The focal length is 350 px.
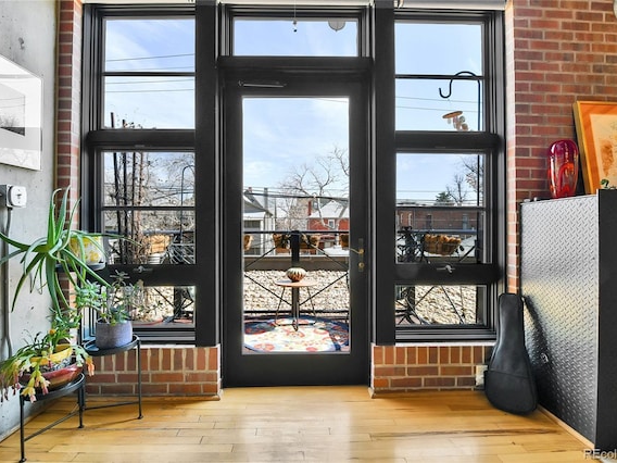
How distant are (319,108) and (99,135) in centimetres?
145

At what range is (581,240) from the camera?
5.77 ft

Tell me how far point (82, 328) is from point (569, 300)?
2.80m

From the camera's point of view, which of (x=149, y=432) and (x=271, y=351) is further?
(x=271, y=351)

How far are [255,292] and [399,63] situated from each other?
6.09 ft

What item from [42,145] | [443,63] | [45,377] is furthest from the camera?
[443,63]

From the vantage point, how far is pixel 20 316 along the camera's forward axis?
1.87 meters

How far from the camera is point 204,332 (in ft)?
7.21

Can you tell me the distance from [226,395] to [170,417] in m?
0.37

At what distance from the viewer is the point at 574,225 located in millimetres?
1804

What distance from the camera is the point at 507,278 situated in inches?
90.4

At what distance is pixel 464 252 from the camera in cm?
241

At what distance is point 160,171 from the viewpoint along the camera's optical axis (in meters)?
2.31

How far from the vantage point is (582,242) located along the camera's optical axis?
5.74ft

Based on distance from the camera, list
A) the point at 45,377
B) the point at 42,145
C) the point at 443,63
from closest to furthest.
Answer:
the point at 45,377
the point at 42,145
the point at 443,63

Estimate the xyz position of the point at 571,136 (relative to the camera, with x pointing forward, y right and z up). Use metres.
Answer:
(2.23, 1.67, 0.60)

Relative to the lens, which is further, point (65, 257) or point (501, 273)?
point (501, 273)

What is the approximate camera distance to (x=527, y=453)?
1.66m

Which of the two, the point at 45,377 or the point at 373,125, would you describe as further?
the point at 373,125

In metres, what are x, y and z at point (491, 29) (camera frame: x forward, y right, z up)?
(2.39, 1.24, 1.37)

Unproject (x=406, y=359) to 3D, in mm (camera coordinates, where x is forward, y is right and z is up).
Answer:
(2242, 626, -814)

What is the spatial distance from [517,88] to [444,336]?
167cm

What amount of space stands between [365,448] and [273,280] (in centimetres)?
117
